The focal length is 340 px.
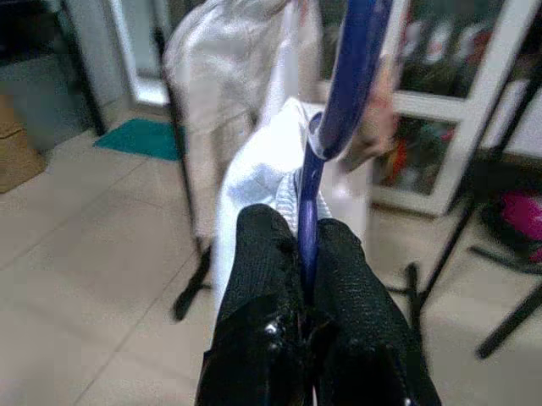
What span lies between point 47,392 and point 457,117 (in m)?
1.302

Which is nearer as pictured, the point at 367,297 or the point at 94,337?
the point at 367,297

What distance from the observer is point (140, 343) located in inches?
34.45

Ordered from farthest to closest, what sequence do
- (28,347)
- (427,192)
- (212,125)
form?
(427,192) → (28,347) → (212,125)

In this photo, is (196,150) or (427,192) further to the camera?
(427,192)

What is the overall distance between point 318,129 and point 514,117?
68.4cm

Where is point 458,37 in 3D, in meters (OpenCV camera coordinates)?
(0.523, -0.449, 0.942)

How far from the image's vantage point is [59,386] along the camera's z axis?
0.806 metres

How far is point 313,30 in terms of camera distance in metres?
0.622

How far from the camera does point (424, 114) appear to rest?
3.385 feet

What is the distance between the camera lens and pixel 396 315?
63 mm

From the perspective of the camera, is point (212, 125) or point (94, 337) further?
point (94, 337)

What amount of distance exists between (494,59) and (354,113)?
108.6 centimetres

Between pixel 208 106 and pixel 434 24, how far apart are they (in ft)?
2.489

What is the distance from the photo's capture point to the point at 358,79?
0.058 m

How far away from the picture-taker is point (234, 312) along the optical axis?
60 millimetres

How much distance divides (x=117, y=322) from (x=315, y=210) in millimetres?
986

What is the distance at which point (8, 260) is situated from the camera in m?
1.082

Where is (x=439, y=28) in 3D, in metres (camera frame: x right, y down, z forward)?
(0.474, -0.477, 0.947)

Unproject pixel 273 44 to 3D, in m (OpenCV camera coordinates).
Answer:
(0.006, -0.297, 0.651)

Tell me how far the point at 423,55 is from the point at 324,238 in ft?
3.581

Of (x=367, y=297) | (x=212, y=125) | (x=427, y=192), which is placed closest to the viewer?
(x=367, y=297)

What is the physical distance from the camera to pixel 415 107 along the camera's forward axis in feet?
3.380
